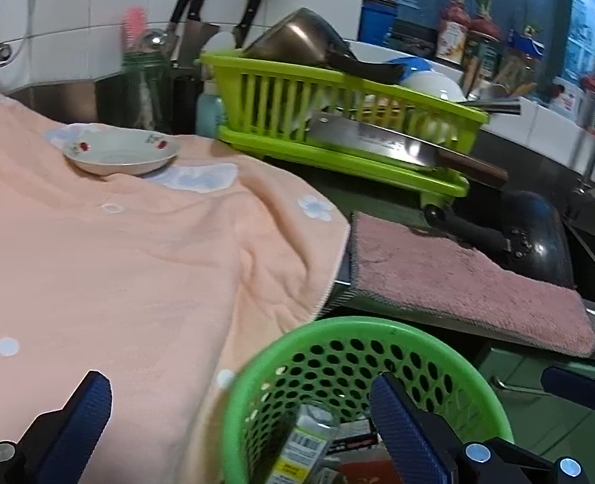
In three-dimensional space, how far apart are the surface at column 132, row 147 and the surface at column 523, row 346?
A: 261.9 cm
B: 130.8 cm
C: 524.5 cm
D: 65.3 cm
-> D
Depth estimate for the surface at column 132, row 147, please.
A: 55.6 cm
B: 12.8 cm
C: 116.2 cm
D: 26.6 cm
-> A
From this vantage point, how far off is the surface at column 456, row 472?
A: 12.4 cm
B: 6.7 cm
-> B
